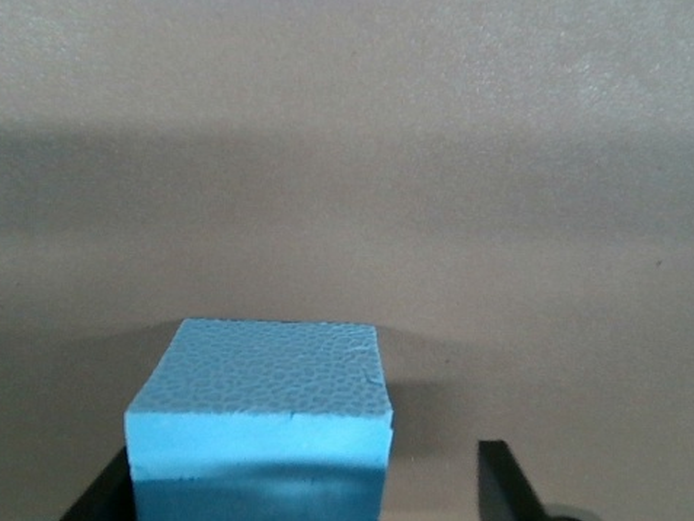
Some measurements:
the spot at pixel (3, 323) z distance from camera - 172mm
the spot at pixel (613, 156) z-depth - 167mm
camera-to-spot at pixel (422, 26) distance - 155mm
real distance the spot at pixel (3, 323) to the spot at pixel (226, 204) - 78mm
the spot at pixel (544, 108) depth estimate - 163mm
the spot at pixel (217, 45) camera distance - 155mm
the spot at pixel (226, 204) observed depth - 166mm
